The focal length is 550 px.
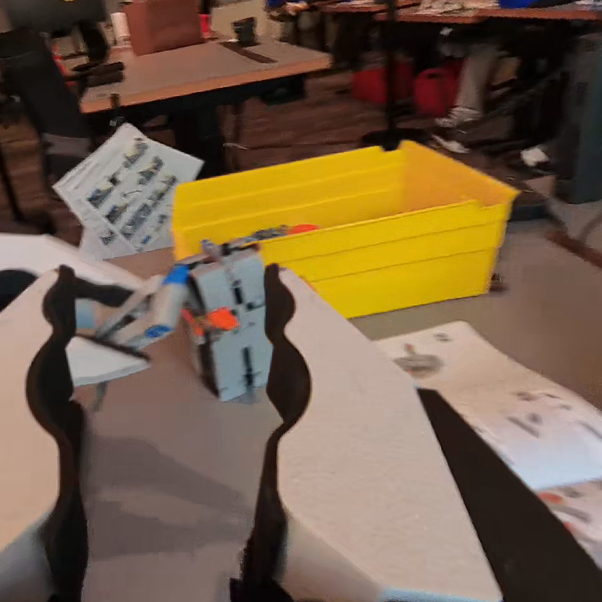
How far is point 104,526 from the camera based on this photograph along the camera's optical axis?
0.34 metres

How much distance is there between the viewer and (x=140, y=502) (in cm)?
35.3

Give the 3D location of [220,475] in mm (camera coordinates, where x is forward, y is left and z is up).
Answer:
(376, 62, -123)

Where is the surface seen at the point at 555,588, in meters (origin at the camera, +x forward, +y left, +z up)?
(0.071, -0.027, -0.033)

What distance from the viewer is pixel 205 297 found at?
40.2cm

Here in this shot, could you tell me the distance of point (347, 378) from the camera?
3.88 inches

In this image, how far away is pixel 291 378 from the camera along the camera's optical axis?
0.10 meters

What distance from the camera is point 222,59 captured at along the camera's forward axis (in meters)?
2.01

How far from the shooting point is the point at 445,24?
3419 mm

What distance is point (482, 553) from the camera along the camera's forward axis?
7.3 centimetres

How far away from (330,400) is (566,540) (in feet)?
0.11

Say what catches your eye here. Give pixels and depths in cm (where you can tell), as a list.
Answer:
- yellow bin (345, 222)
- grey table (161, 477): 37.3 cm
